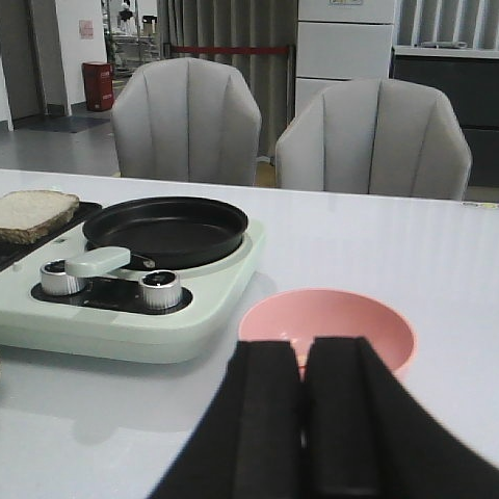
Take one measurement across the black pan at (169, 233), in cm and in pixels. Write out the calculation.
Actual size ≈ 15.5 cm
Edge pixels: (84, 235), (244, 230)
Size in the image = √((244 - 84)² + (235 - 230)²) = 160 px
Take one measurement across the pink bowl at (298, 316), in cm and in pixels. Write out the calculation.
Actual size ≈ 13.1 cm
Edge pixels: (239, 327), (413, 332)
Size in the image = √((413 - 239)² + (332 - 327)²) = 174 px
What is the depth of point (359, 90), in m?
1.34
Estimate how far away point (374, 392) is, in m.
0.09
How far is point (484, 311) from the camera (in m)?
0.54
